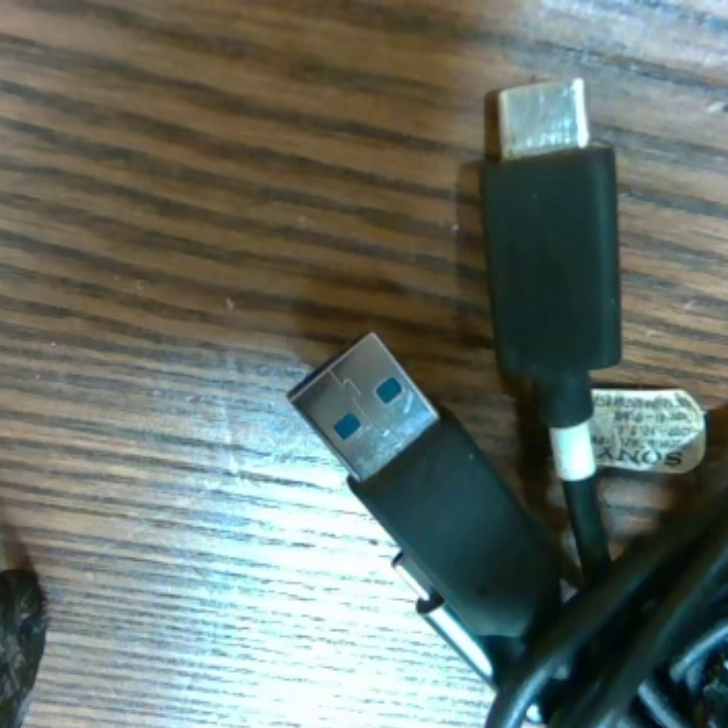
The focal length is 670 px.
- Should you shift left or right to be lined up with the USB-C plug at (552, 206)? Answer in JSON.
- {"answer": "right"}
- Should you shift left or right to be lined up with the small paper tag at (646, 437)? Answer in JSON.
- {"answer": "right"}
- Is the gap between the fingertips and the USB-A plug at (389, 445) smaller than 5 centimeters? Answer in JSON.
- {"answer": true}
